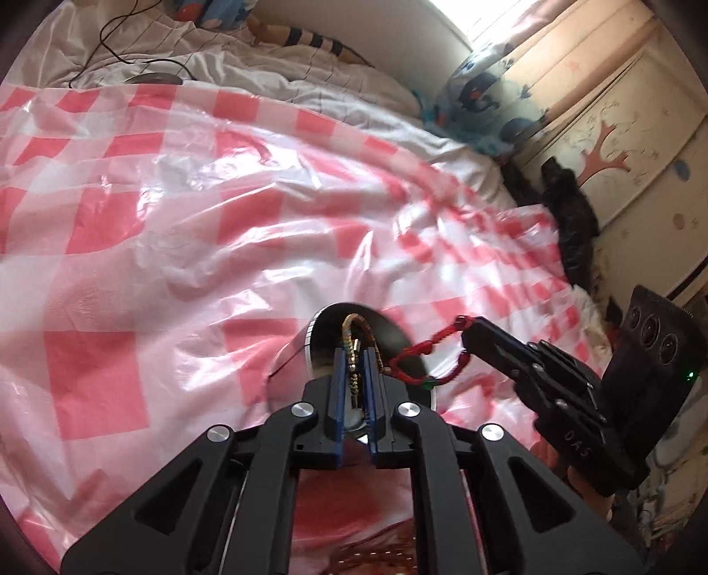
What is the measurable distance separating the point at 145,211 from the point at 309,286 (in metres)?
0.137

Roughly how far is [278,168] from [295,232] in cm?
7.6

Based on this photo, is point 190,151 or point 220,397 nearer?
point 220,397

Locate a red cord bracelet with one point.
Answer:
[421,361]

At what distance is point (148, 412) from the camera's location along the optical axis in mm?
95

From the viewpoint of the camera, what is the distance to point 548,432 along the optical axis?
0.095 metres

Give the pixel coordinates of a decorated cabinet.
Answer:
(620, 146)

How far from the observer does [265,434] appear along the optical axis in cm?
6.8

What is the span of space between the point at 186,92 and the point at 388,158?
319 mm

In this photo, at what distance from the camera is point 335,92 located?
486mm

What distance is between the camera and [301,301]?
20.0 centimetres

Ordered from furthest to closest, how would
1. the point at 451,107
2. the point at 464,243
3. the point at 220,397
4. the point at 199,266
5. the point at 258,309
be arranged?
the point at 451,107, the point at 464,243, the point at 258,309, the point at 199,266, the point at 220,397

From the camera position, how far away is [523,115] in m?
0.908

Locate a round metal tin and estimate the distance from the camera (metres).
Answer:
[390, 336], 0.190 metres

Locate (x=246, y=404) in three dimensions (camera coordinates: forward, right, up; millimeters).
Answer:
(136, -59, -66)

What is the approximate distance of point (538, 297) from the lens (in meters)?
0.541

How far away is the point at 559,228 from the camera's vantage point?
71.3 cm

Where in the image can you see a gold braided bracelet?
(353,330)

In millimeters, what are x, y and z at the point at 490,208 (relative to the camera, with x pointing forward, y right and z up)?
(687, 399, 230)

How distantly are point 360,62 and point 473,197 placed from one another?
0.576 metres

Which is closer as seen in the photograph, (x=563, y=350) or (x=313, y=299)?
(x=313, y=299)
